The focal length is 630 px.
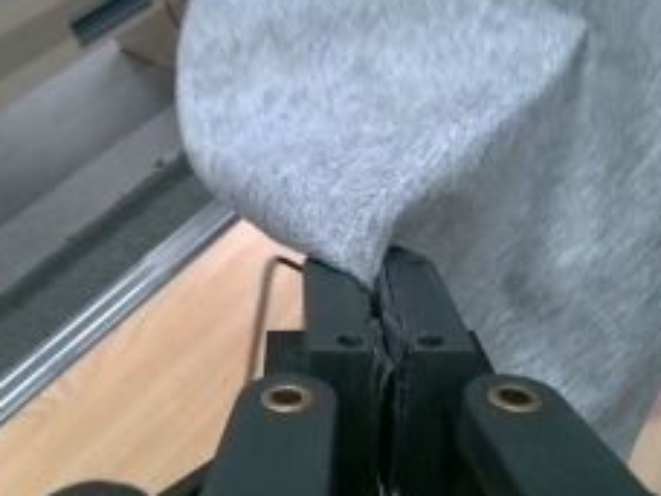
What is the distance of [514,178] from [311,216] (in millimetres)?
44

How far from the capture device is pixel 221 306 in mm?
502

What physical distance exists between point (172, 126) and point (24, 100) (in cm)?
56.2

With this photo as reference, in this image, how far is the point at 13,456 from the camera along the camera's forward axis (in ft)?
1.421

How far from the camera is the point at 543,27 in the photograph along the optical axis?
13.9 cm

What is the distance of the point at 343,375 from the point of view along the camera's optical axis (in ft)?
0.263

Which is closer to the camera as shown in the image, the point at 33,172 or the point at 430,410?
the point at 430,410

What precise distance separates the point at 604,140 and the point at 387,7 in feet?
0.191

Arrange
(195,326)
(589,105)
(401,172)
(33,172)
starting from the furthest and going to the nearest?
1. (33,172)
2. (195,326)
3. (589,105)
4. (401,172)

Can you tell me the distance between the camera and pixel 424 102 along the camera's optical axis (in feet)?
0.442

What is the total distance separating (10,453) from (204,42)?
0.396 meters

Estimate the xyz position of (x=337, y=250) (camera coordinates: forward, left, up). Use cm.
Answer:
(11.2, -0.1, -0.1)

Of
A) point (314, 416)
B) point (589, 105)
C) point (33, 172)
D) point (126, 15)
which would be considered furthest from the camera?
point (33, 172)

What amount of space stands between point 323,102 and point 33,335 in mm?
1309

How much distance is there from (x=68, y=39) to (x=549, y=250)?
1.423 meters

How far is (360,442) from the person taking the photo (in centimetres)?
8.1

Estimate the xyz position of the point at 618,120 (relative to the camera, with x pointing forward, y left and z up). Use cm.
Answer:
(13.8, -6.2, 2.7)

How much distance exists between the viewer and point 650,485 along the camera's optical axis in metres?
0.369

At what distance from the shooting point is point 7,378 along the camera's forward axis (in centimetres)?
120.2

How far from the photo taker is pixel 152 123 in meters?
1.719

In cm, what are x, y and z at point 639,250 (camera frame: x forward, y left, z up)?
(13.8, -6.6, -0.1)

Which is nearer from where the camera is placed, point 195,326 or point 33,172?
point 195,326

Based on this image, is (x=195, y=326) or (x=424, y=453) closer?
(x=424, y=453)
